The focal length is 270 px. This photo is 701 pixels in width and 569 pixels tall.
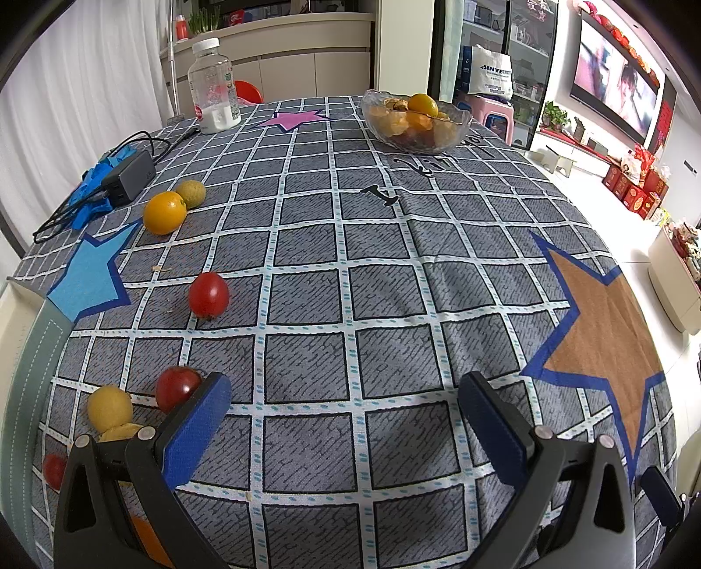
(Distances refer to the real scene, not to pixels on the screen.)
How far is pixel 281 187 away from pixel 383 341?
153mm

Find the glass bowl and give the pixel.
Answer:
(416, 121)

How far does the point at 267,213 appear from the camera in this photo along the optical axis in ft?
0.596

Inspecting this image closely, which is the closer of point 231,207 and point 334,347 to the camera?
point 334,347

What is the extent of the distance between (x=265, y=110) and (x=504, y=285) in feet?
1.505

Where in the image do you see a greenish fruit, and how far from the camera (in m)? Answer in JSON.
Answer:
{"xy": [192, 194], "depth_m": 0.181}

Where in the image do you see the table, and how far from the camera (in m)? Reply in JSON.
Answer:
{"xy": [351, 307], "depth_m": 0.135}

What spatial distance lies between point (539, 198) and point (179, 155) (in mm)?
438

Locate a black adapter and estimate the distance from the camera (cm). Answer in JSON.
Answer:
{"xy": [127, 177], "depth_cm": 20.1}

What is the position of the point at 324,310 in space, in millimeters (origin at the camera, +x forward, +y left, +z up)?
(134, 9, -6)

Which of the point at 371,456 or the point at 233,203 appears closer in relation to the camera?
the point at 371,456

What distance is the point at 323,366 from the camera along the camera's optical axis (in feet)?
0.383

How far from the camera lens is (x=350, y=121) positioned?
30.8 cm

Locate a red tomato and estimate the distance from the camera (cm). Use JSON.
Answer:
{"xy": [209, 294], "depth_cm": 12.0}

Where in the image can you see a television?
[614, 83]

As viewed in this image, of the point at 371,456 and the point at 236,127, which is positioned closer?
the point at 371,456

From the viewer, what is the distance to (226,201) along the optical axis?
195 mm

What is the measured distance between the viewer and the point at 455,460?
0.295ft

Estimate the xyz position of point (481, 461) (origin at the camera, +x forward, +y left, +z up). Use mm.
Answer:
(88, -58, -69)

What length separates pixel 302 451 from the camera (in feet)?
0.310

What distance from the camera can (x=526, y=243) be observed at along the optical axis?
16.7 cm

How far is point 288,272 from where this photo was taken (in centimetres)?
14.9

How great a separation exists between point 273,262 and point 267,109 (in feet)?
1.277
